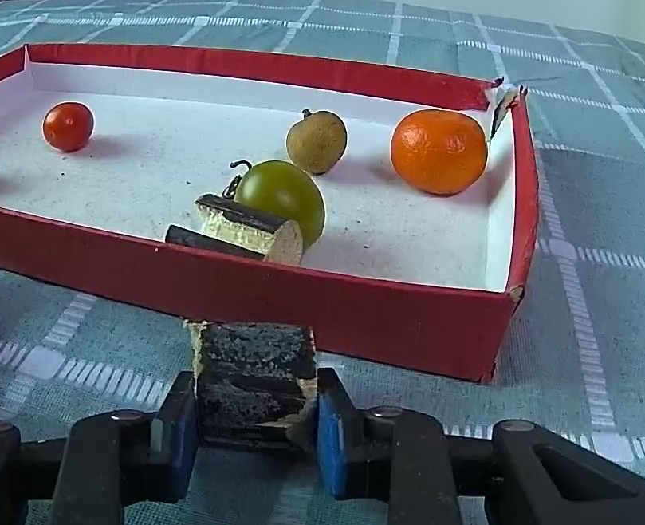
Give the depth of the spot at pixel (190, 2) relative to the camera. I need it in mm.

Roughly 614 millimeters from the viewpoint.

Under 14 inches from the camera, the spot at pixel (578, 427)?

Yep.

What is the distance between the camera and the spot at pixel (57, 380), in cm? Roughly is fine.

I'd say 17 centimeters.

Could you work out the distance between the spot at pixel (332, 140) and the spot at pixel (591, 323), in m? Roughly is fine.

Approximately 0.14 meters.

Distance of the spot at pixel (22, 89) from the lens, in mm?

Depth: 362 millimeters.

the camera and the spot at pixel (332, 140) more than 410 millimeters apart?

Nope.

